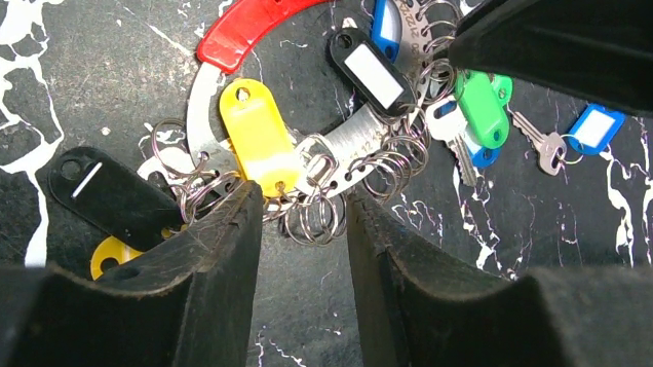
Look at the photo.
Sliding the blue tag @ (x=600, y=122) toward the yellow tag @ (x=270, y=166)? Push it left or right, as the camera sees it? Format: JSON
=> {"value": "left"}
Which side of the blue tag @ (x=600, y=122) do I nudge, left or right, so it ends up closer to the middle of the image? Format: JSON
=> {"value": "right"}
In the camera view, does sliding the small silver key @ (x=548, y=143) toward the yellow tag @ (x=270, y=166) mean moving it left or right? Format: JSON
=> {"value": "left"}
